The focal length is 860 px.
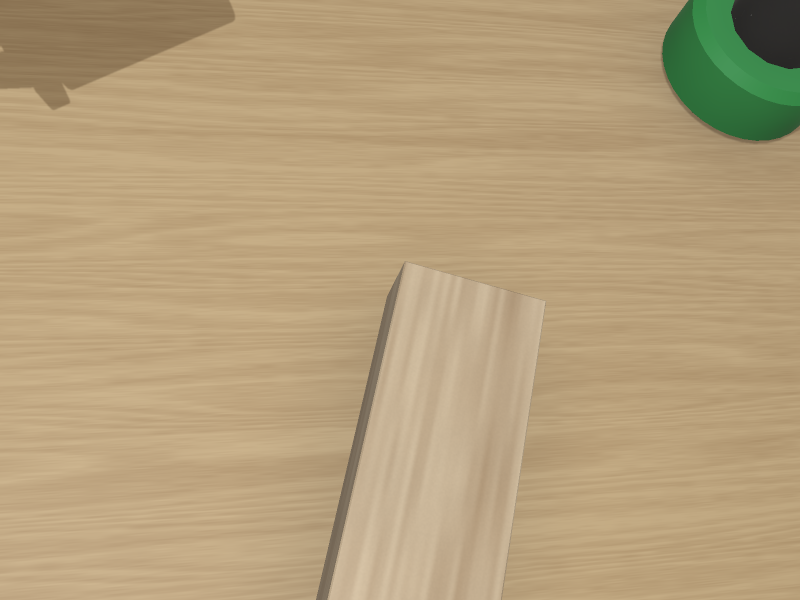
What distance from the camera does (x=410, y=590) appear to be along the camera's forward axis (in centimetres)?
25.3

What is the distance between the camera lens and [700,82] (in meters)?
0.37

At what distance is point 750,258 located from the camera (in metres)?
0.36

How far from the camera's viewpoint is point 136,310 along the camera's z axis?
301mm

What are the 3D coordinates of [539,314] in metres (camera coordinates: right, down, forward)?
(0.048, 0.005, 0.295)

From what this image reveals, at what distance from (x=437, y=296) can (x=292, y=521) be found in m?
0.09

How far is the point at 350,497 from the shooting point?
10.25 inches

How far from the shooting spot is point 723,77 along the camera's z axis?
35.9 cm

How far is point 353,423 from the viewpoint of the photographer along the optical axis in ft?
0.99

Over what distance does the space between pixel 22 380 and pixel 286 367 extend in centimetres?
8.7

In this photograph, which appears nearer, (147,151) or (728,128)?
(147,151)

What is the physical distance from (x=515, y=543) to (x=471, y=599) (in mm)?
47

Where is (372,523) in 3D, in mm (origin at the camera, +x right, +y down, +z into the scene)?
(-8, 67, 258)

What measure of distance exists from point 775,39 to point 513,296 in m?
0.16

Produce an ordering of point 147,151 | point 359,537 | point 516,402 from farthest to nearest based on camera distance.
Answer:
point 147,151 > point 516,402 > point 359,537

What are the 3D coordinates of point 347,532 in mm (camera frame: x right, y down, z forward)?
(-16, 69, 255)

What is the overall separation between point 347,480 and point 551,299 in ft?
0.36

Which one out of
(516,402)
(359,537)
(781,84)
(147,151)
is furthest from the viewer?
(781,84)

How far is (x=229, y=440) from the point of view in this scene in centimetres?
29.1

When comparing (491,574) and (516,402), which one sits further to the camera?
(516,402)

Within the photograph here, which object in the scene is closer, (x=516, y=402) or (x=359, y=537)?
(x=359, y=537)

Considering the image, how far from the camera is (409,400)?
27.4 cm

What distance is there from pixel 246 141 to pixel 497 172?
10.2 cm
